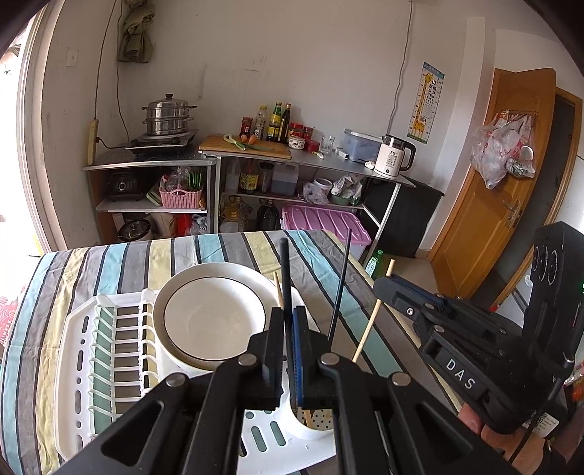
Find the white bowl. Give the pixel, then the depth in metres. [211, 319], 0.24 m
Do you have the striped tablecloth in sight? yes
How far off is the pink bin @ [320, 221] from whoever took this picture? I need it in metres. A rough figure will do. 1.32
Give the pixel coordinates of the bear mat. not in the image
